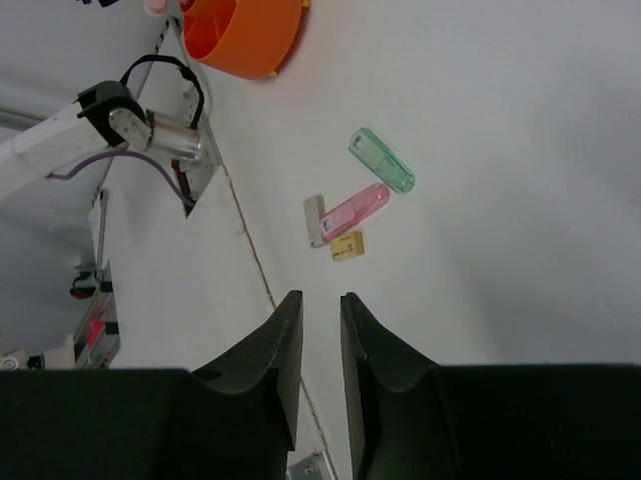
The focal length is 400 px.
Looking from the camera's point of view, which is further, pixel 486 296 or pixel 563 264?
pixel 486 296

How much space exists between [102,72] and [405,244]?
85.1 cm

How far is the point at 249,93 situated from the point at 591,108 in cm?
43.2

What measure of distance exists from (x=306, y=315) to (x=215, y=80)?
16.80 inches

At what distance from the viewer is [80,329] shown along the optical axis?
1005mm

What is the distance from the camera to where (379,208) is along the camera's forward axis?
372 millimetres

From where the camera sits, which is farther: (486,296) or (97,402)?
(486,296)

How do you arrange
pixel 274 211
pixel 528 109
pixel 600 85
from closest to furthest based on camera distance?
pixel 600 85 → pixel 528 109 → pixel 274 211

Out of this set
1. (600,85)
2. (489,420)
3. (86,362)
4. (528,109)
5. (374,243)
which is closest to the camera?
(489,420)

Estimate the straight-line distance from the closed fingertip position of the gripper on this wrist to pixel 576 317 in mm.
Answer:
193

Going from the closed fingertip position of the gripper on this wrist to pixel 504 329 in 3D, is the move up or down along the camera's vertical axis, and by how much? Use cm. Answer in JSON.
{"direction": "down", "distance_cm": 4.0}

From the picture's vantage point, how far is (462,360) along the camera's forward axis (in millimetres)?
303

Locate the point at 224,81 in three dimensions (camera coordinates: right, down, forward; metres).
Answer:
(-0.160, -0.255, 0.610)

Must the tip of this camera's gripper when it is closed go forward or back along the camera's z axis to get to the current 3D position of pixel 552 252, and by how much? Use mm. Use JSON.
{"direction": "forward", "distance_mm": 115}

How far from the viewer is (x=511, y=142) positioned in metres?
0.289

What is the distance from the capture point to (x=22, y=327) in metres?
1.471

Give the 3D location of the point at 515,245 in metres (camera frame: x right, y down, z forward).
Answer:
(0.135, 0.000, 0.282)

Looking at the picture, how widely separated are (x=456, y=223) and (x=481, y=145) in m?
0.063

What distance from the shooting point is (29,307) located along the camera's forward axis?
55.12 inches

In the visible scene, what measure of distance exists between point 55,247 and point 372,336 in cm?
141.8

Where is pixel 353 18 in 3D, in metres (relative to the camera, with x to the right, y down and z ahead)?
(0.027, -0.242, 0.417)

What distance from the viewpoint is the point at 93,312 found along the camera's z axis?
941 millimetres

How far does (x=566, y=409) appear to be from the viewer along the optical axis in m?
0.032

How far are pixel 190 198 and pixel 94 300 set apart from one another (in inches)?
18.77

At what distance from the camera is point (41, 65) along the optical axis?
0.807 m

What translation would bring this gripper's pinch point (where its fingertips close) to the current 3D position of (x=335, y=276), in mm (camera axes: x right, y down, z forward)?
(10, 11, 259)

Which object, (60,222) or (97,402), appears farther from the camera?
(60,222)
